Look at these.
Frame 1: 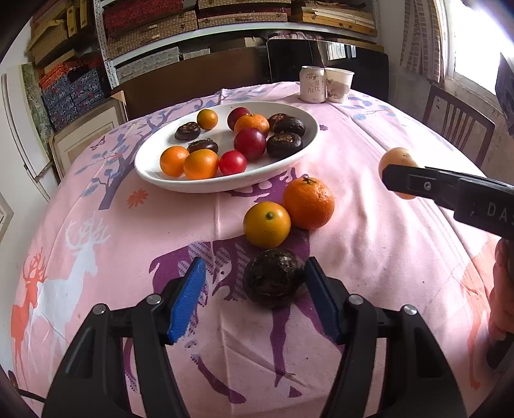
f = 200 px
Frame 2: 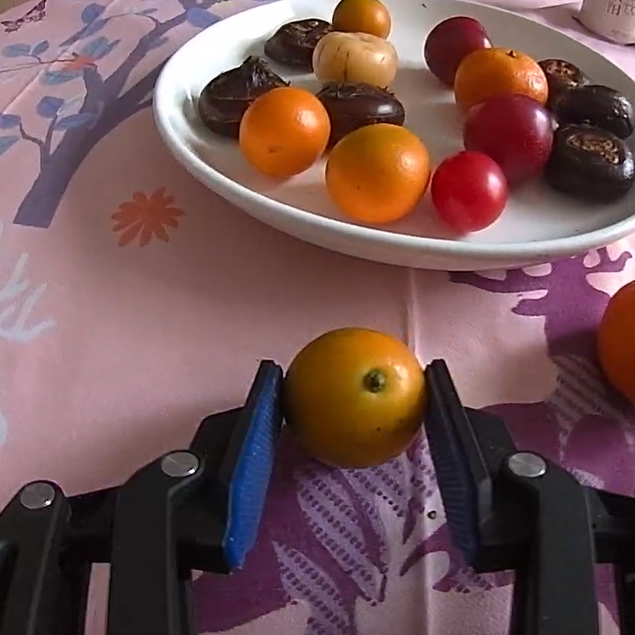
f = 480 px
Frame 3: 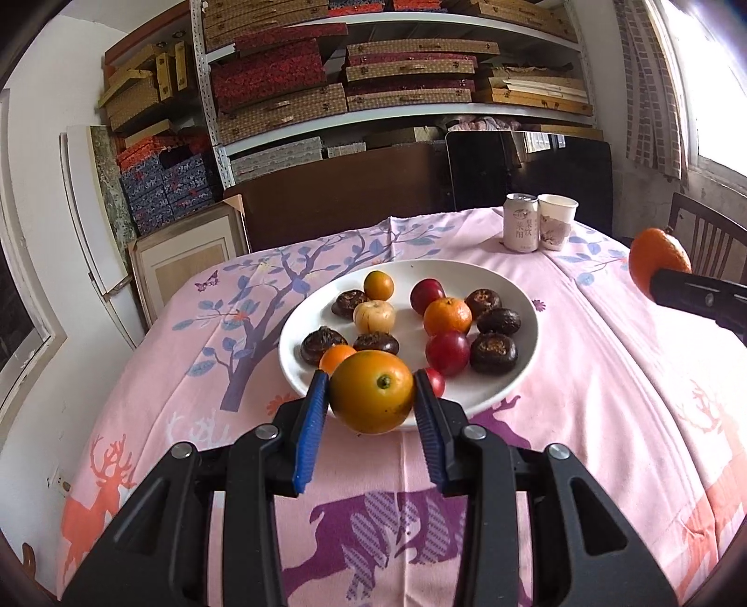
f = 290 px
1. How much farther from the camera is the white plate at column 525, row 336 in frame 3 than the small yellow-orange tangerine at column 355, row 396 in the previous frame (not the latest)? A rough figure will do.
5 inches.
